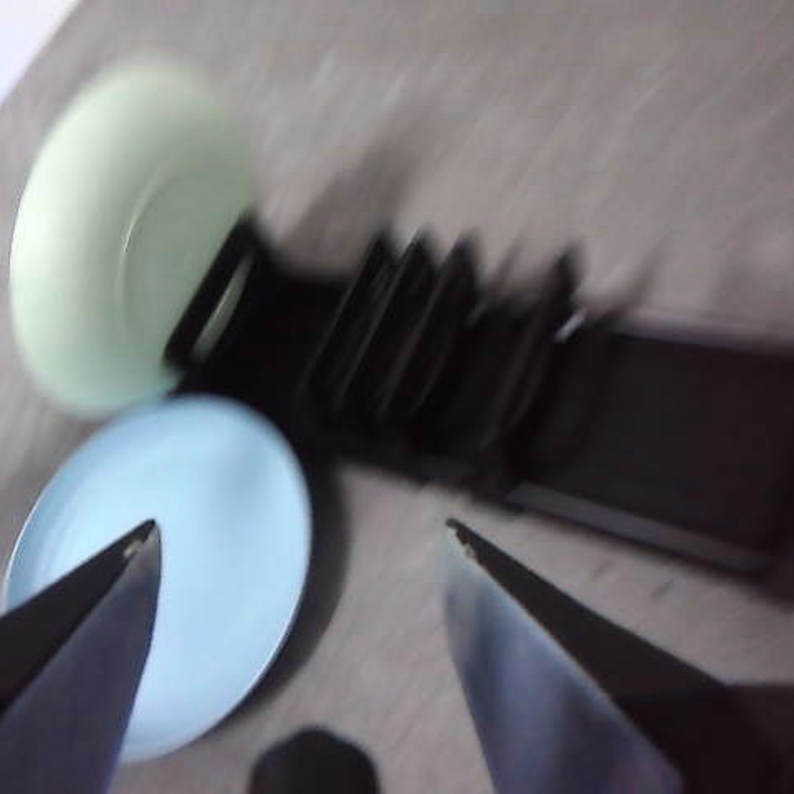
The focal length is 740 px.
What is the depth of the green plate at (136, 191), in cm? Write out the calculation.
Real span ≈ 17.8 cm
Opposite edges: (54, 399), (188, 71)
Span in the image = √((188 - 54)² + (399 - 71)²) = 354 px
Distance from the camera = focal length · real span / span in the image = 740 · 17.8 / 354 = 37.2 cm
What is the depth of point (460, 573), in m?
0.118
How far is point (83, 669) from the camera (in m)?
0.094
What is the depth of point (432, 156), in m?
0.497
